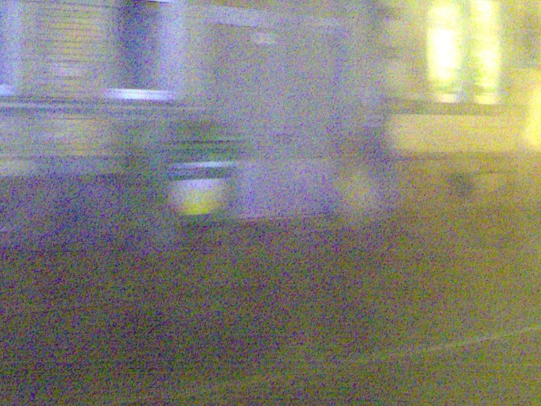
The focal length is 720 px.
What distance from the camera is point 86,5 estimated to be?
8700mm

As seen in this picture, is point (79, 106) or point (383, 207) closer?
point (79, 106)

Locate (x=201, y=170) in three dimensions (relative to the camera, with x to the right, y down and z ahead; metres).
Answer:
(-0.83, -0.37, 8.44)

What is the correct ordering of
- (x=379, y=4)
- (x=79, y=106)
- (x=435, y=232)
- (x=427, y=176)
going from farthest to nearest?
1. (x=427, y=176)
2. (x=379, y=4)
3. (x=435, y=232)
4. (x=79, y=106)

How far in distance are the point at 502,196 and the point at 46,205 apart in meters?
8.22

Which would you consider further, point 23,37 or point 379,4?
point 379,4

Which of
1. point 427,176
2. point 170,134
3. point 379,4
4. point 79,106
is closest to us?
point 170,134

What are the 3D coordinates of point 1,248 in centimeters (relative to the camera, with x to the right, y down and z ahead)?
(-309, 50, 811)

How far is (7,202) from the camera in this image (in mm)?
8207

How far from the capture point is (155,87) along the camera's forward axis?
31.5 ft

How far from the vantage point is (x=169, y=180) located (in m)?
8.19

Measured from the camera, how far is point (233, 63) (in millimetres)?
10280

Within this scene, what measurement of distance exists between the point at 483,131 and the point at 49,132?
7751 millimetres

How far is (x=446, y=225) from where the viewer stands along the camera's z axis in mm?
10187

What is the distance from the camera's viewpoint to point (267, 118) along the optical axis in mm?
10663

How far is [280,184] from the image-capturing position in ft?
36.2

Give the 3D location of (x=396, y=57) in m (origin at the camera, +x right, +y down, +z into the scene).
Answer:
(2.02, -2.28, 11.61)

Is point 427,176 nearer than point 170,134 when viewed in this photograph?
No

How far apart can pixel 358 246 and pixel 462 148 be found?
4.56 m

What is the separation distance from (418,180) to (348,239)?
319 centimetres

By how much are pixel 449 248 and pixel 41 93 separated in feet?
17.1

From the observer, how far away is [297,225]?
33.4 ft

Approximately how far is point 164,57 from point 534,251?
5.26 metres
